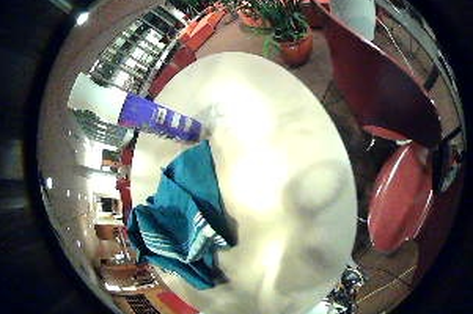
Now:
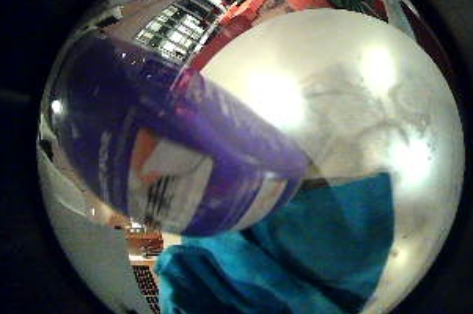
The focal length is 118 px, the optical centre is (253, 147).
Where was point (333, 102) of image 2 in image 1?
[196, 116]
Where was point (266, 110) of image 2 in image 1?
hidden
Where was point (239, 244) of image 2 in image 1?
[166, 181]
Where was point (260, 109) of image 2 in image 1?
hidden
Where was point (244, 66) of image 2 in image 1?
[175, 99]
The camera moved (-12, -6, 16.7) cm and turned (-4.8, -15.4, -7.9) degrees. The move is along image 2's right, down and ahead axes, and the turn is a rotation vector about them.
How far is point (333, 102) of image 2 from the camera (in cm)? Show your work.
In image 1: (196, 116)
Lens distortion: too large to triangulate
Depth by eye ≈ 9.0 cm
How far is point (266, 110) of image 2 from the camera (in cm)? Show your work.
In image 1: hidden, so can't triangulate
Depth by eye ≈ 13.9 cm
